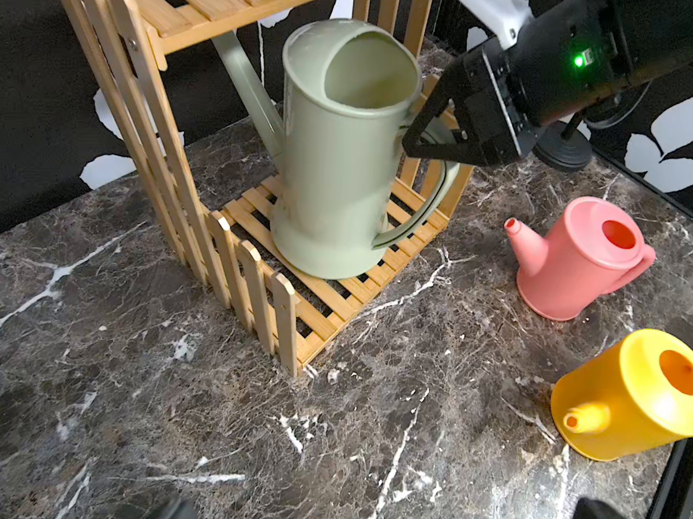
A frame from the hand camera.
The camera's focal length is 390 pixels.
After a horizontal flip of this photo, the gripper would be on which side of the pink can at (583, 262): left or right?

right

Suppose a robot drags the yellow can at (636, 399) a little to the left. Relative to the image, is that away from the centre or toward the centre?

toward the centre

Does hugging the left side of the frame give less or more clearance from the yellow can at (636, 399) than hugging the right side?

more

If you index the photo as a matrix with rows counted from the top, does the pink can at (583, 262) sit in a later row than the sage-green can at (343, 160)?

yes

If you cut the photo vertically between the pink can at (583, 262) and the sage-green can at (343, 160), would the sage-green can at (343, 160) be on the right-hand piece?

no

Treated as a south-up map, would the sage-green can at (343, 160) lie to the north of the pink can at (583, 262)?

no

